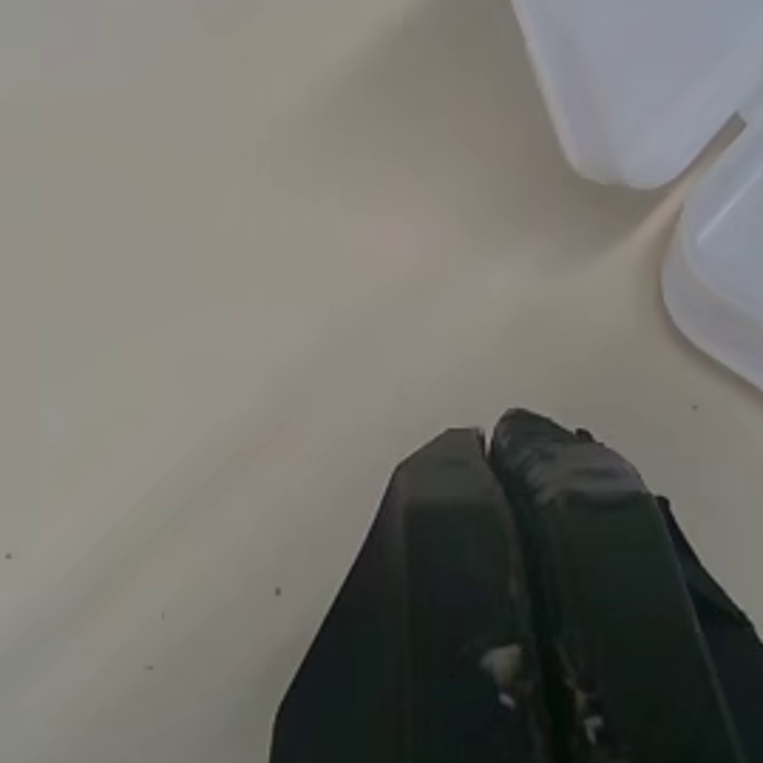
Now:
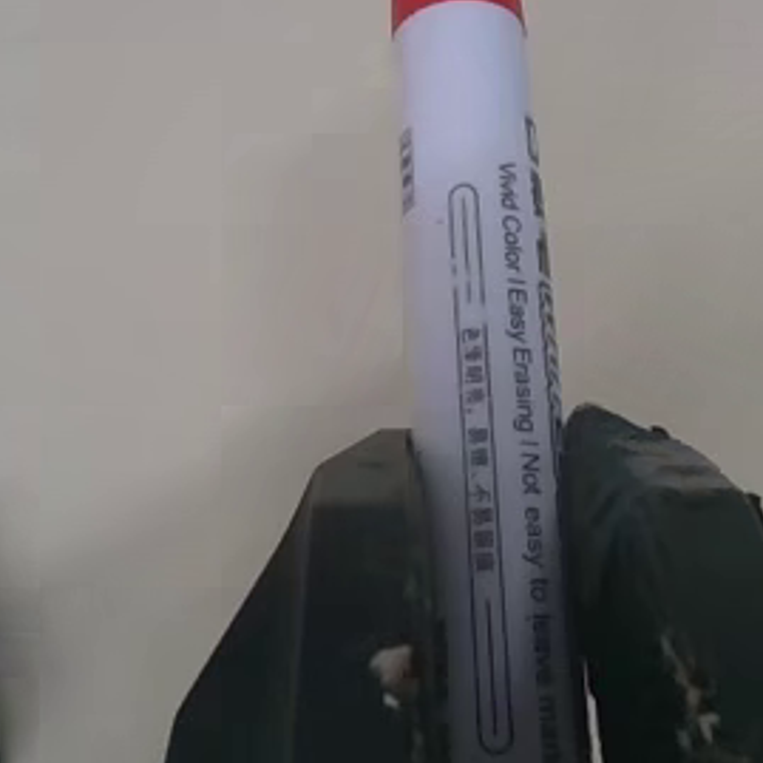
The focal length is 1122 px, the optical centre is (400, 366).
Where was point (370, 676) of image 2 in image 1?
on the gripper
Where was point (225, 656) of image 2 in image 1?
on the gripper
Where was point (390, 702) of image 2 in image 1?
on the gripper
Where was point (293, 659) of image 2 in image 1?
on the gripper
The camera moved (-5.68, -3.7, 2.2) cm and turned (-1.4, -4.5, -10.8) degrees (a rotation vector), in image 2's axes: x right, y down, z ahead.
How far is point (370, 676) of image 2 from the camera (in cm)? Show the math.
Same point in image 1: it moves with the camera, so can't triangulate
Depth ≈ 6.5 cm
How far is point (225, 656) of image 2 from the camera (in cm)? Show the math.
Same point in image 1: it moves with the camera, so can't triangulate
Depth ≈ 7.0 cm
